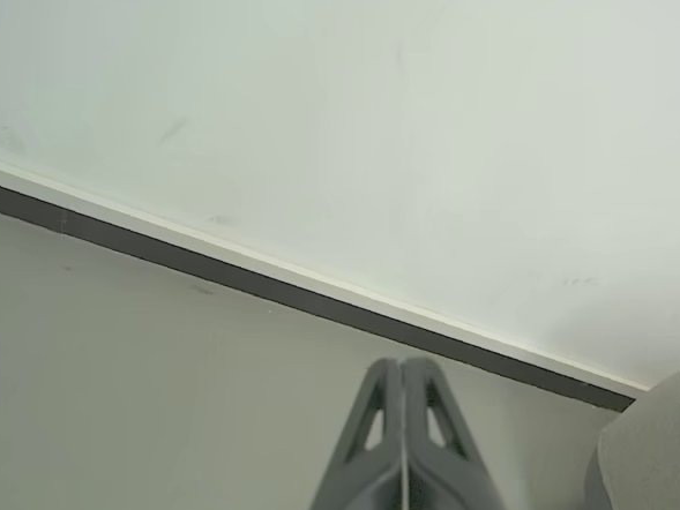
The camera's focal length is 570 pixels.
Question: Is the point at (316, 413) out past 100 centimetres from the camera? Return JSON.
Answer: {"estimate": false}

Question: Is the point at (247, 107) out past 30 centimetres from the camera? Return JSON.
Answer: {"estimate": true}

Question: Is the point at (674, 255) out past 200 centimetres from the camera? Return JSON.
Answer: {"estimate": false}

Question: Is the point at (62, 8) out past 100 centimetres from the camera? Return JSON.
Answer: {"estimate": false}

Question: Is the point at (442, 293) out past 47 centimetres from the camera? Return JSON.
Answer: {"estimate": true}

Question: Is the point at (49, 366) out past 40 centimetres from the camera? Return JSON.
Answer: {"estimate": true}

